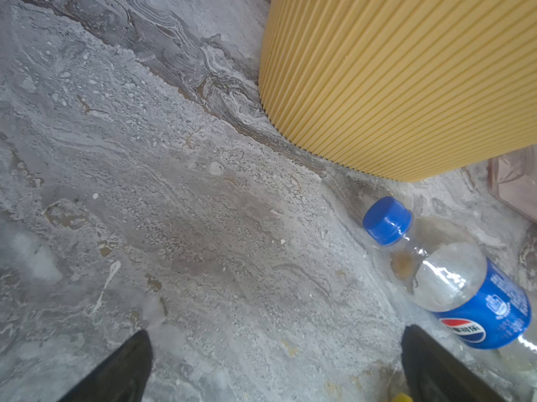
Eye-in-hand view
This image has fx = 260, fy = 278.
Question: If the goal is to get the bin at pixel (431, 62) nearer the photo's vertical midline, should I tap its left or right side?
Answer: right

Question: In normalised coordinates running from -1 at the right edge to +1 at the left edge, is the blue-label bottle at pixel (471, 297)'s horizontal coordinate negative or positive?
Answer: negative

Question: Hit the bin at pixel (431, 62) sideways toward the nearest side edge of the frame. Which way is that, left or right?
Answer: right

